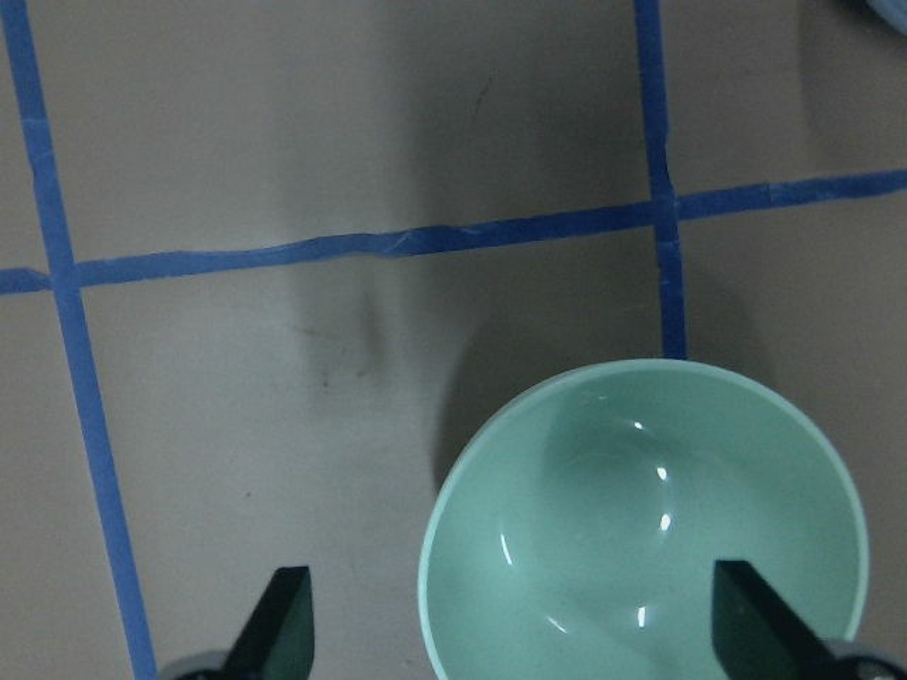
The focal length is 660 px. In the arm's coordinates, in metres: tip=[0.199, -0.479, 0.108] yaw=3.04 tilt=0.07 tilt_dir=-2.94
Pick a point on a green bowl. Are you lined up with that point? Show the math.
Green bowl: pixel (587, 513)
Spot straight below the gripper: (481, 488)
Error right in the picture ≈ 0.048 m
Error up in the picture ≈ -0.025 m
Picture right, in the arm's axes = (cos(yaw), sin(yaw)) = (cos(3.04), sin(3.04)) = (-0.995, 0.101)
Picture up, in the arm's axes = (-sin(yaw), cos(yaw)) = (-0.101, -0.995)
Move = error right × picture right + error up × picture up = 0.048 × (-0.995, 0.101) + (-0.025) × (-0.101, -0.995) = (-0.045, 0.030) m
Goal = tip + move = (0.199, -0.479) + (-0.045, 0.030) = (0.154, -0.449) m
Distance to move = √((-0.045)² + 0.030²) = 0.054 m
Lined up (within 0.02 m)? 0.054 ≥ 0.02, so no
